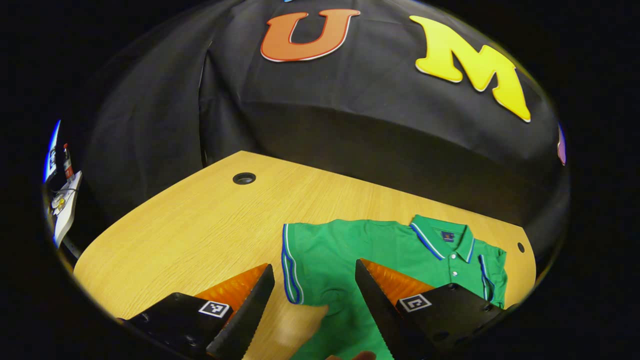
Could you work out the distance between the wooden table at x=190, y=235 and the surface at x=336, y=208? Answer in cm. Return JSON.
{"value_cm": 25.9}
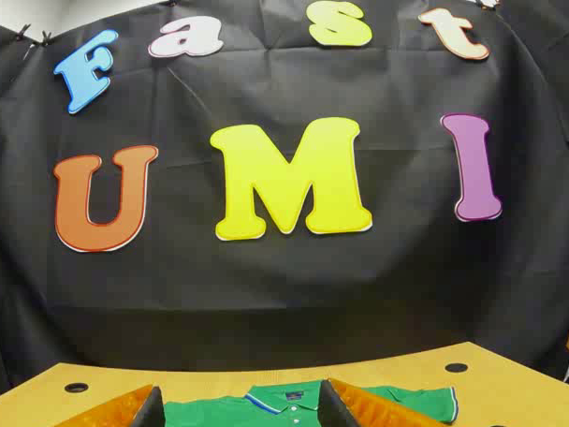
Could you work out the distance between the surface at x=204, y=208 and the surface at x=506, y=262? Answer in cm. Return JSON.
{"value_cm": 76.1}
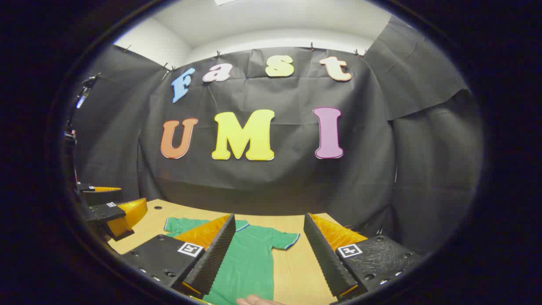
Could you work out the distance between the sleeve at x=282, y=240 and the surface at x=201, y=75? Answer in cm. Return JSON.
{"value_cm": 132.6}
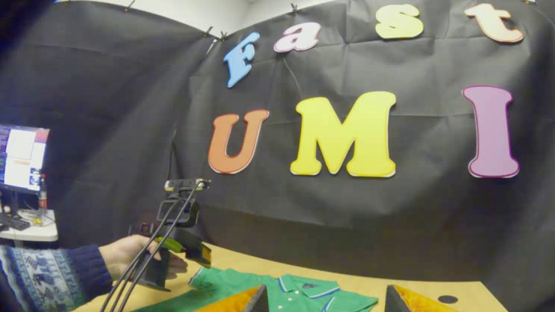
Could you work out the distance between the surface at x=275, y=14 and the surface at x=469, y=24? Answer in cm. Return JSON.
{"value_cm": 112.8}
